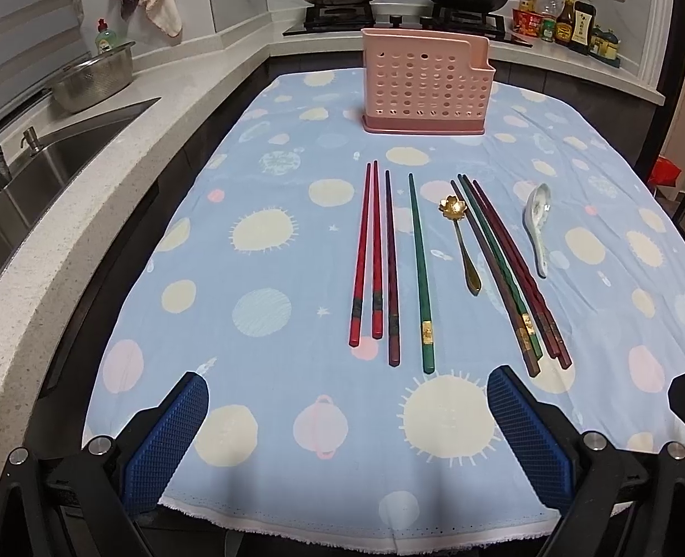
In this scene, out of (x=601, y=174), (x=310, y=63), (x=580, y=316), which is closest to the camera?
(x=580, y=316)

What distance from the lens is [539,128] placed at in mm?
480

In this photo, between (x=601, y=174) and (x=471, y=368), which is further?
(x=601, y=174)

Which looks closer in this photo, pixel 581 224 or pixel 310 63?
pixel 581 224

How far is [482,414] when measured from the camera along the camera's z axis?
202 millimetres

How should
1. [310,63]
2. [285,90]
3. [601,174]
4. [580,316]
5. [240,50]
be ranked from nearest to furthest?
[580,316] → [601,174] → [285,90] → [240,50] → [310,63]

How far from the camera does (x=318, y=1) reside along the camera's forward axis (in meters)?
0.83

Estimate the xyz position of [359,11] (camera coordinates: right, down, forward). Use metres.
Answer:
(0.055, -0.875, 0.874)

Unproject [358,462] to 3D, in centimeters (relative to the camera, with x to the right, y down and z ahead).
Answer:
(0.9, 11.3, 18.8)

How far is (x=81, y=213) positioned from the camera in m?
0.28

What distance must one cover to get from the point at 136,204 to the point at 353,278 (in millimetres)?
269

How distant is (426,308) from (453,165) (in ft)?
0.73

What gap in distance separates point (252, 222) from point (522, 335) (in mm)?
271

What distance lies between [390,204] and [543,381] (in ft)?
0.73

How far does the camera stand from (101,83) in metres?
0.57

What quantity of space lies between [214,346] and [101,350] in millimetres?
145

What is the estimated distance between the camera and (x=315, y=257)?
11.90 inches

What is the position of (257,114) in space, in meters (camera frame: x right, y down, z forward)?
(-0.145, -0.277, 0.521)

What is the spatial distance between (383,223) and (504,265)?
12.3cm

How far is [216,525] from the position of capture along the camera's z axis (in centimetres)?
16.4

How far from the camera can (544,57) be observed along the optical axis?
0.69 m

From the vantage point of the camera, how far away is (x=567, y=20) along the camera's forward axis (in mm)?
817

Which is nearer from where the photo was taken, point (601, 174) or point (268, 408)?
point (268, 408)
